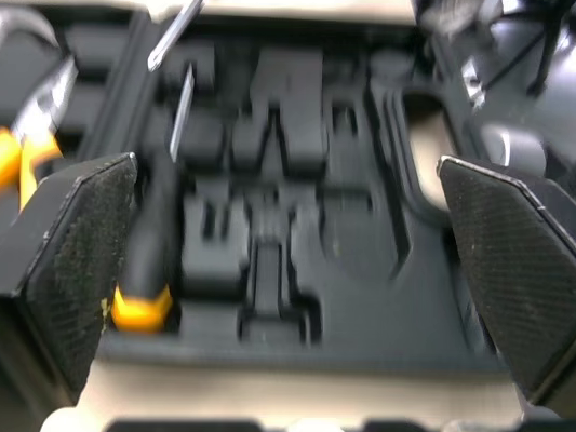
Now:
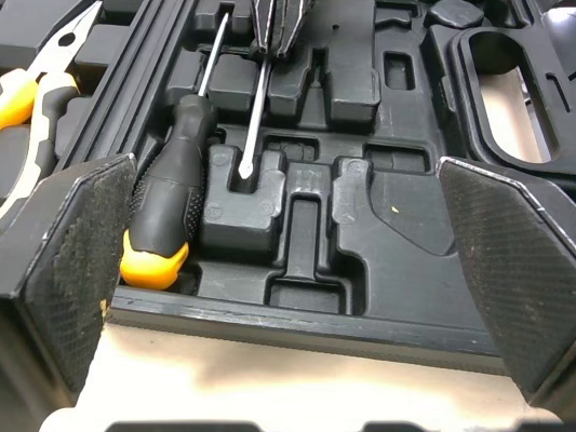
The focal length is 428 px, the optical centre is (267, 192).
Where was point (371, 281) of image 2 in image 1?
[325, 313]
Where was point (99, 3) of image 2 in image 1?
[72, 63]
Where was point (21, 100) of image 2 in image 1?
[7, 160]
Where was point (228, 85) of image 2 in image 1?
[195, 140]
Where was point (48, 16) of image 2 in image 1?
[25, 78]
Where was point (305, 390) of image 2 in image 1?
[274, 407]
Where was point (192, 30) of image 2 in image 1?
[161, 87]
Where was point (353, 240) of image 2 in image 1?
[310, 277]
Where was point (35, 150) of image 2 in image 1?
hidden
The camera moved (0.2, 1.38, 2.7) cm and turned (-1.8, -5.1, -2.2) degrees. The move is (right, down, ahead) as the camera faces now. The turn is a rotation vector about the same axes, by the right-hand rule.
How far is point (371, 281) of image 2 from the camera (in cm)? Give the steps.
Same point in image 1: (325, 313)
Lens distortion: small
With the camera's turn undone = (325, 313) rotated by (1.8, 5.1, 2.2) degrees = (359, 303)
Shift in y = 303 − 281 = 22 px
Pixels from centre = 303 − 192 = 111 px
Depth = (focal length × move down − pixels from centre × move ahead) / shift = (428 × 1.38 − 111 × 2.7) / 22 = (590.64 − 299.7) / 22 = 290.94 / 22 = 13.2 cm
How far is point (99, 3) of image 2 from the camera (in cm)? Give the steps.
Same point in image 1: (72, 63)
Lens distortion: small
With the camera's turn undone = (72, 63) rotated by (1.8, 5.1, 2.2) degrees = (120, 46)
Shift in y = 46 − 3 = 43 px
Pixels from centre = 46 − 192 = -146 px
Depth = (focal length × move down − pixels from centre × move ahead) / shift = (428 × 1.38 − (-146) × 2.7) / 43 = (590.64 − (-394.2)) / 43 = 984.84 / 43 = 22.9 cm
